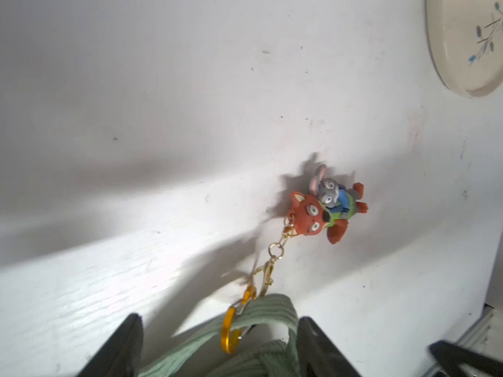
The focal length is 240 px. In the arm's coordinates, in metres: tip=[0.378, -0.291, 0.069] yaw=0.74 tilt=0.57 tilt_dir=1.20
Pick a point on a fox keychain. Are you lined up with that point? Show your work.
Fox keychain: at (321, 209)
Spot straight below the gripper: (176, 262)
Gap right in the image ≈ 0.091 m
Gap up in the image ≈ 0.021 m
Image right, in the arm's axes = (cos(yaw), sin(yaw)) = (cos(0.74), sin(0.74)) = (0.738, 0.674)
Image up, in the arm's axes = (-sin(yaw), cos(yaw)) = (-0.674, 0.738)
Move = gap right × image right + gap up × image up = 0.091 × (0.738, 0.674) + 0.021 × (-0.674, 0.738) = (0.053, 0.077) m
Goal = tip + move = (0.378, -0.291) + (0.053, 0.077) = (0.431, -0.214) m
Distance to move = √(0.053² + 0.077²) = 0.093 m
Lined up (within 0.02 m)? 0.093 ≥ 0.02, so no
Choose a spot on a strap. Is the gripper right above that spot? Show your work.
Strap: at (258, 309)
Spot straight below the gripper: (176, 262)
Gap right in the image ≈ 0.045 m
Gap up in the image ≈ -0.033 m
Image right, in the arm's axes = (cos(yaw), sin(yaw)) = (cos(0.74), sin(0.74)) = (0.738, 0.674)
Image up, in the arm's axes = (-sin(yaw), cos(yaw)) = (-0.674, 0.738)
Move = gap right × image right + gap up × image up = 0.045 × (0.738, 0.674) + (-0.033) × (-0.674, 0.738) = (0.055, 0.006) m
Goal = tip + move = (0.378, -0.291) + (0.055, 0.006) = (0.433, -0.285) m
Distance to move = √(0.055² + 0.006²) = 0.055 m
Lined up (within 0.02 m)? 0.055 ≥ 0.02, so no
